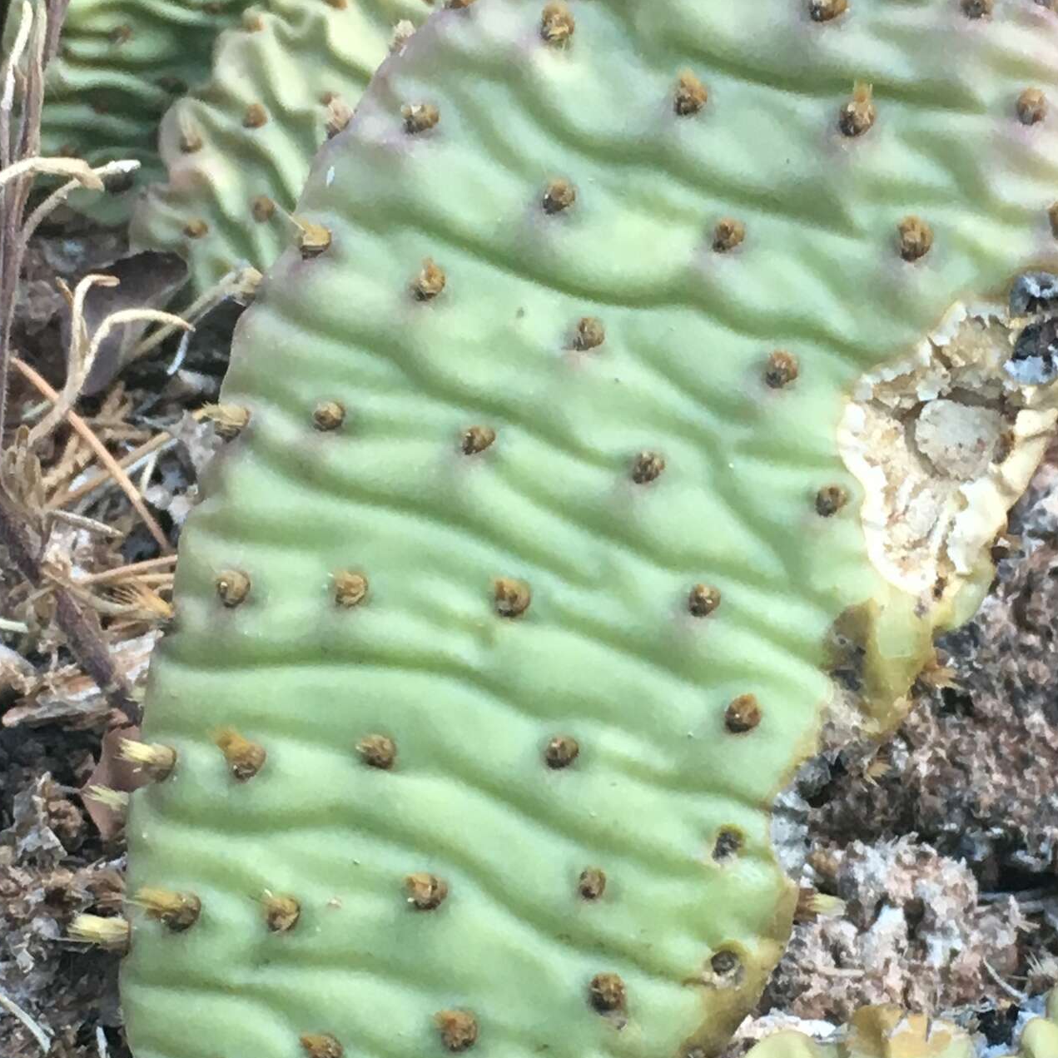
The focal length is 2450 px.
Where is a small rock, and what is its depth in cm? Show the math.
Pixel: (891, 934)
Opposite edges: (778, 965), (1016, 907)
Span in the image = √((1016 - 778)² + (965 - 907)²) = 245 px
Actual span ≈ 2.6 cm
Distance from the camera = focal length × actual span / span in the image = 2450 × 2.6 / 245 = 26.0 cm
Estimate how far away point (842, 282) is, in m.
0.235
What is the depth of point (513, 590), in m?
0.232
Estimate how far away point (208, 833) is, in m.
0.234
